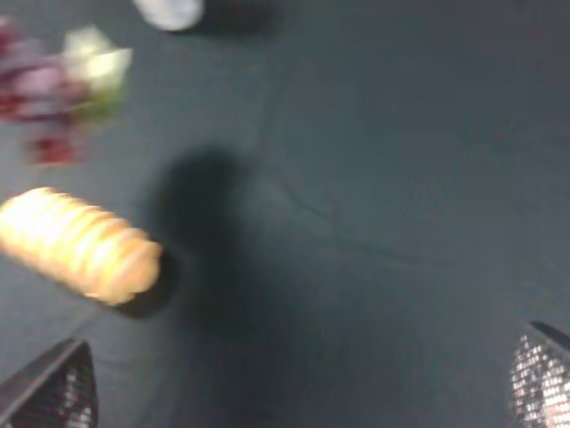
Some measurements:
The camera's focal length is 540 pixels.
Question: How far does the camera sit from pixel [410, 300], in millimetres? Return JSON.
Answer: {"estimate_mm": 365}

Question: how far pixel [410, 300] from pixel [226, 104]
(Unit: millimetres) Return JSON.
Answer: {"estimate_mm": 237}

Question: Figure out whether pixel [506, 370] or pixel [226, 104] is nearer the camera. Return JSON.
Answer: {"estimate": "pixel [506, 370]"}

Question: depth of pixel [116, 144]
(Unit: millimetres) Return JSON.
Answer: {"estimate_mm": 491}

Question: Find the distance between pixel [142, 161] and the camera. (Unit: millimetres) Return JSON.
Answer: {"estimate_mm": 475}

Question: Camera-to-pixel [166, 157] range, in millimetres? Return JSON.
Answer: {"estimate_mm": 470}

